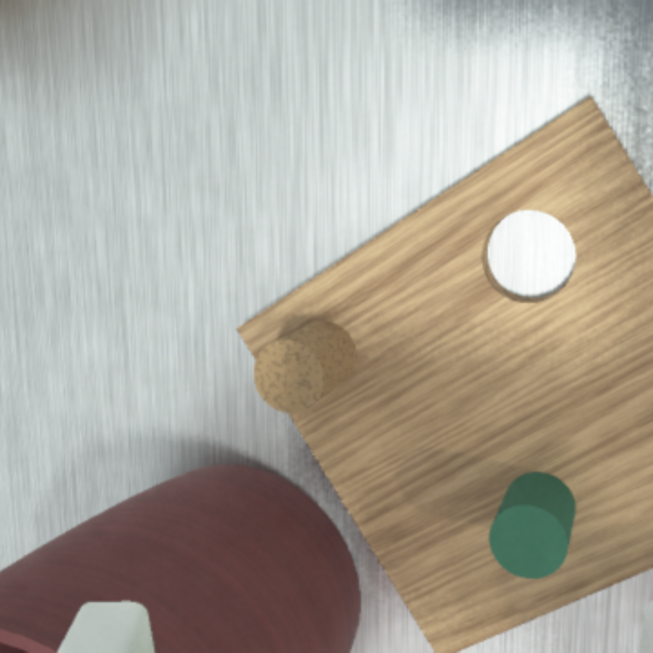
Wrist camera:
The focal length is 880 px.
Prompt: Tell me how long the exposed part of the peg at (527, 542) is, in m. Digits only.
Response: 0.026

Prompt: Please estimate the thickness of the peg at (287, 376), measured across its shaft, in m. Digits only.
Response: 0.021

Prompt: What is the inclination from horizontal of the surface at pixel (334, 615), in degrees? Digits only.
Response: 85

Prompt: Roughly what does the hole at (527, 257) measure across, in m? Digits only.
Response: 0.026

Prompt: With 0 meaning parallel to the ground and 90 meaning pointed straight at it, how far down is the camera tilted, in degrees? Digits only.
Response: 67

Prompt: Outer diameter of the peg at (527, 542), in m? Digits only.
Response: 0.021

